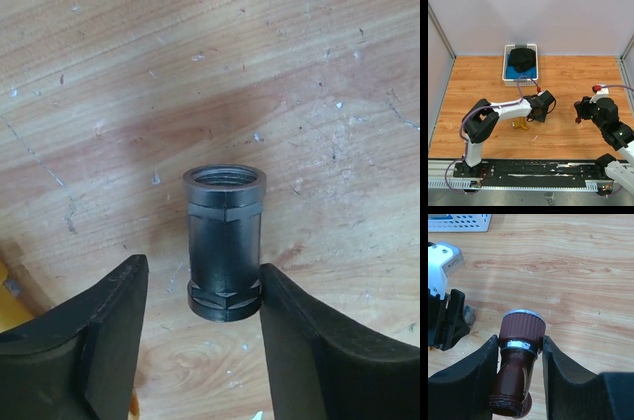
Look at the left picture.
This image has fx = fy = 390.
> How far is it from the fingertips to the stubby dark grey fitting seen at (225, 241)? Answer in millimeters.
34 millimeters
